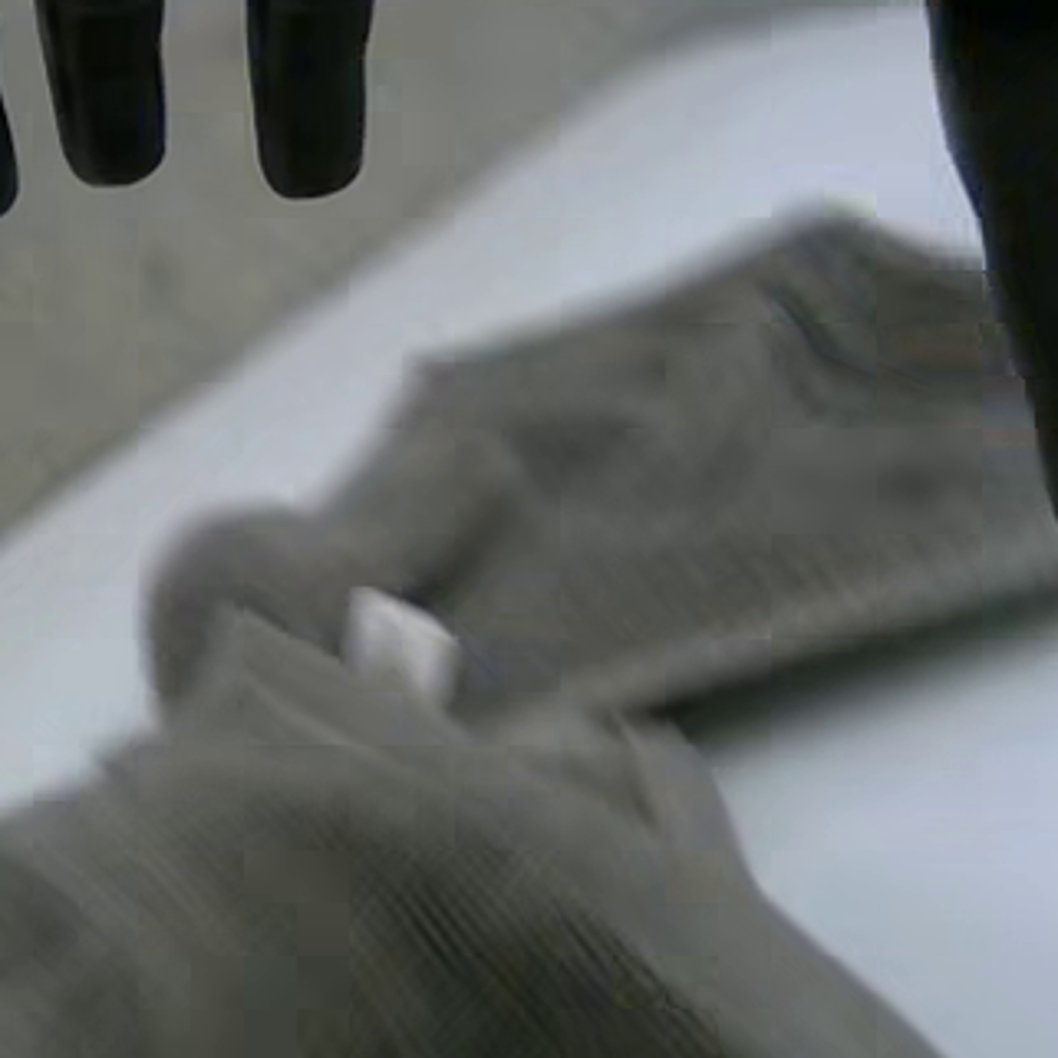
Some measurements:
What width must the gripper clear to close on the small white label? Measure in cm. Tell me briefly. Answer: Approximately 2.0 centimeters.
